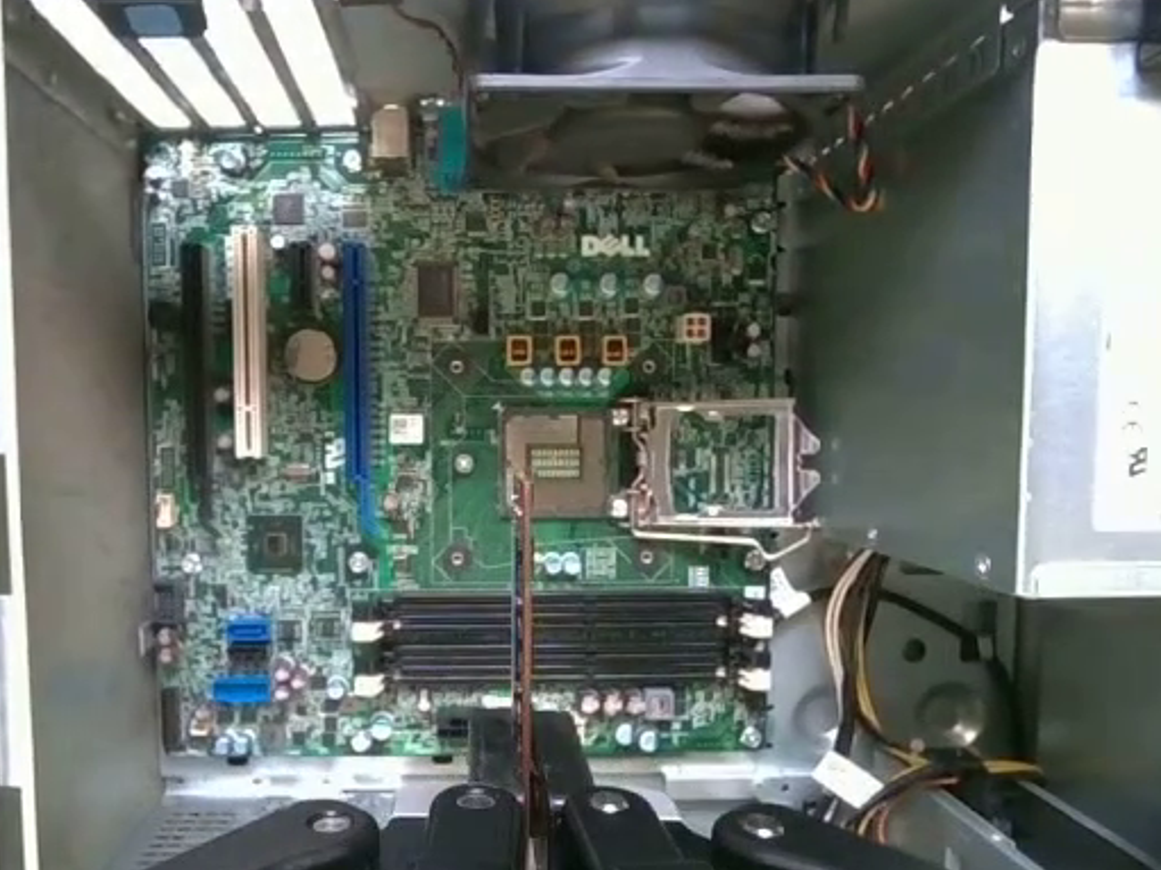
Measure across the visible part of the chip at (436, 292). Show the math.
True span ≈ 2.2 cm
Edges: (436, 262), (436, 319)
Apparent span = 319 - 262 = 57 px
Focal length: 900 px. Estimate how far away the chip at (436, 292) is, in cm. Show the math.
Distance = focal length * true span / apparent span = 900 * 2.2 / 57 = 34.7 cm
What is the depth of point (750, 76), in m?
0.206
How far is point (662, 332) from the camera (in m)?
0.350
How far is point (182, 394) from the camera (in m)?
0.349
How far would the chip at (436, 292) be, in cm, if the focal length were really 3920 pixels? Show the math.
Distance = focal length * true span / apparent span = 3920 * 2.2 / 57 = 151.3 cm
